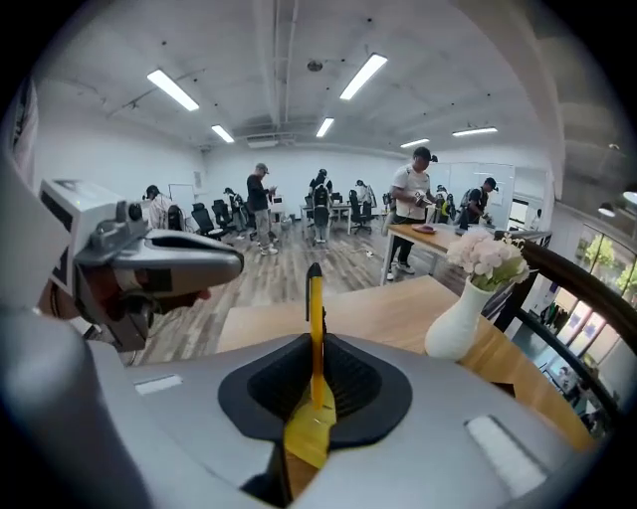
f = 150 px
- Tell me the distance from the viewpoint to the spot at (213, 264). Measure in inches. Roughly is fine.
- 4 in from the camera.
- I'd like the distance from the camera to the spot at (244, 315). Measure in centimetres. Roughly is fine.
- Maybe 42 cm.
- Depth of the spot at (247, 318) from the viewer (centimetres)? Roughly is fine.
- 41 cm.
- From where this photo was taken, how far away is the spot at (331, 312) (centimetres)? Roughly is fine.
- 44 cm from the camera.
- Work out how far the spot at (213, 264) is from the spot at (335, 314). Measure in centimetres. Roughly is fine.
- 38 cm or so.
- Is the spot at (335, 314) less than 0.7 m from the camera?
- yes
